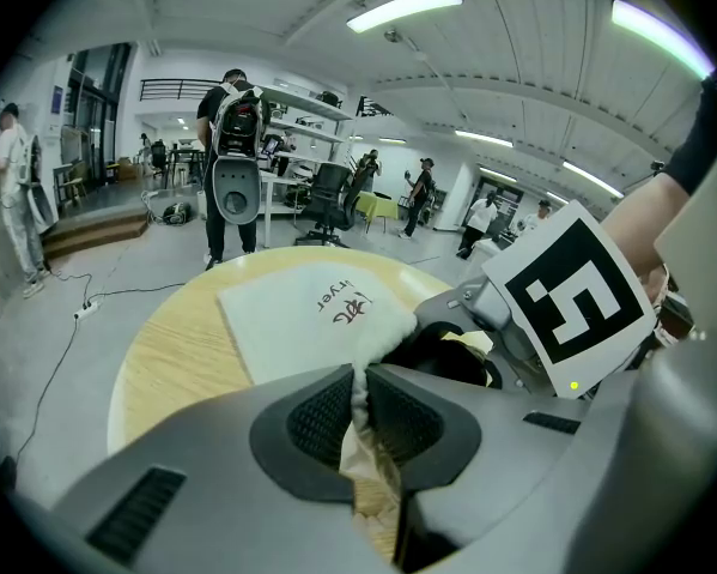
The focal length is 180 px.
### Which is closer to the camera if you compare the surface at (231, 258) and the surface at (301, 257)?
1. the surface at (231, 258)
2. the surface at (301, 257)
2. the surface at (301, 257)

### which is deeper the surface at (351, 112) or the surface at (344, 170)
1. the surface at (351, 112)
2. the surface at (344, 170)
1. the surface at (351, 112)

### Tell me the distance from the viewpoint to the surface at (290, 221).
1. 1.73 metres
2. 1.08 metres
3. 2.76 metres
3. 2.76 metres

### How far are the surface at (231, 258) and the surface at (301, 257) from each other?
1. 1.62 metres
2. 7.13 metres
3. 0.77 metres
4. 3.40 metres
1. 1.62 metres

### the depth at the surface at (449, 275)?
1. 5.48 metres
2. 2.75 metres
2. 2.75 metres

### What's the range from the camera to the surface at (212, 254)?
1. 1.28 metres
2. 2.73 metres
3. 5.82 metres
1. 1.28 metres

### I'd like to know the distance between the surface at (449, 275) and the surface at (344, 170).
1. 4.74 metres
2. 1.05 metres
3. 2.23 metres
3. 2.23 metres

